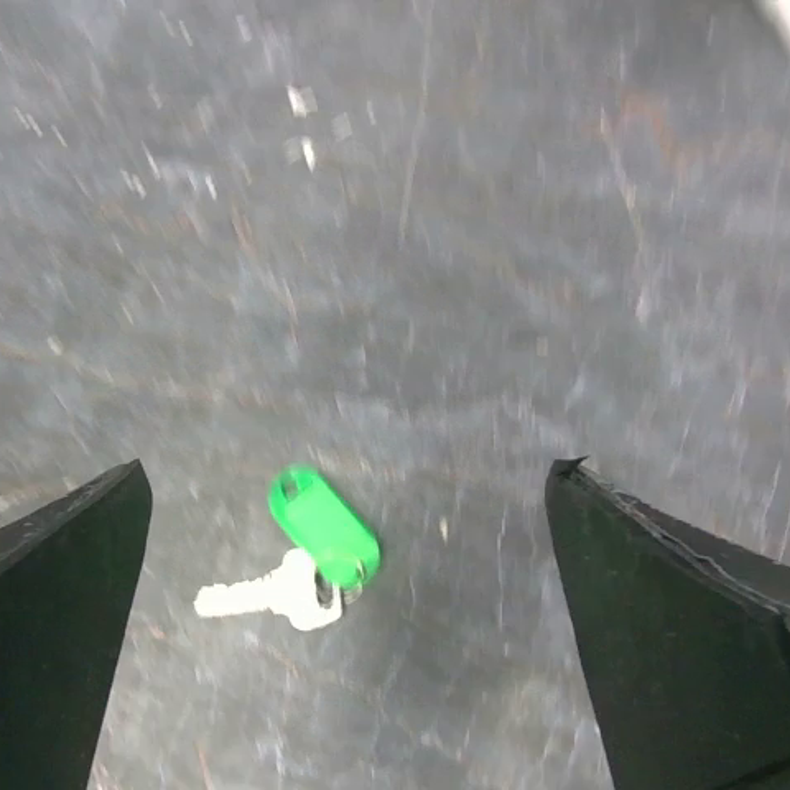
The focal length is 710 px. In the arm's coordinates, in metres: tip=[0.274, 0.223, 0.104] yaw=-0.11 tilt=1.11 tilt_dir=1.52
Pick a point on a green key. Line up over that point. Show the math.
Green key: pixel (311, 511)
Going straight down, the gripper lands at: (382, 509)
Error right in the picture ~ -0.024 m
Error up in the picture ~ -0.001 m
Picture right, in the arm's axes = (cos(yaw), sin(yaw)) = (cos(-0.11), sin(-0.11)) = (0.994, -0.110)
Picture up, in the arm's axes = (-sin(yaw), cos(yaw)) = (0.110, 0.994)
Move = error right * picture right + error up * picture up = -0.024 * (0.994, -0.110) + (-0.001) * (0.110, 0.994) = (-0.024, 0.002) m
Target = tip + move = (0.274, 0.223) + (-0.024, 0.002) = (0.250, 0.225) m
Length of the move = sqrt((-0.024)**2 + 0.002**2) = 0.024 m
Lined up already (within 0.02 m)? 0.024 >= 0.02, so no
